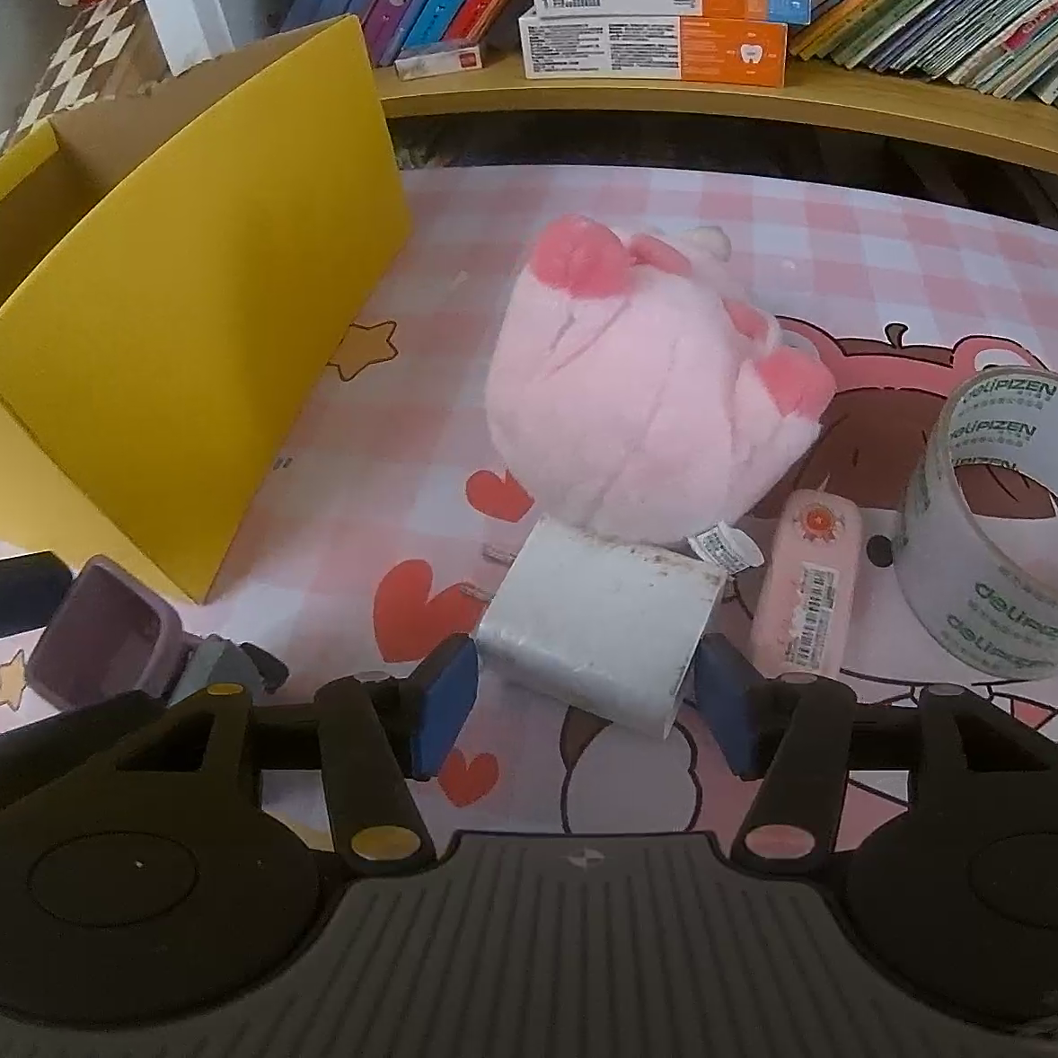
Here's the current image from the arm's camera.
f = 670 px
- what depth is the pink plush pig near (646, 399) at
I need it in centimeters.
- 14.7 cm
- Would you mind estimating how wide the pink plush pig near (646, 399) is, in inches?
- 2.9 in
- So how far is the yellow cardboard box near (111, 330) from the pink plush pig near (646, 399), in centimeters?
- 14.3 cm
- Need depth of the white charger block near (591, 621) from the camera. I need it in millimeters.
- 140 mm
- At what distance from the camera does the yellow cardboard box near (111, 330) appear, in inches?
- 5.7 in
